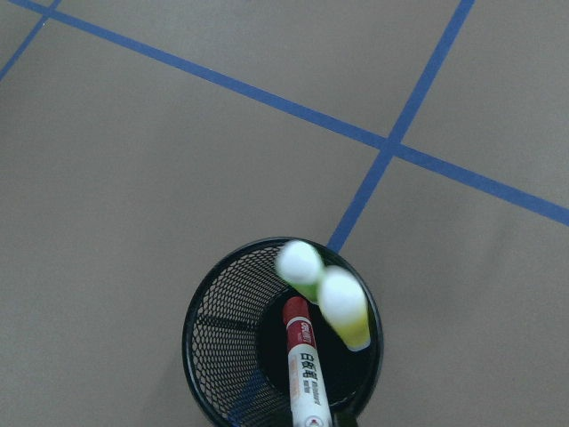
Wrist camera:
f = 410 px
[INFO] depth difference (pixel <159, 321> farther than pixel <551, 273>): 5.5 centimetres
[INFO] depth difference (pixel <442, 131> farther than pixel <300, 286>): 9.6 centimetres
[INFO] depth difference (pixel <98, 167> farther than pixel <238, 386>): 13.5 centimetres
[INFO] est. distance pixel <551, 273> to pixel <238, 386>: 19.3 centimetres
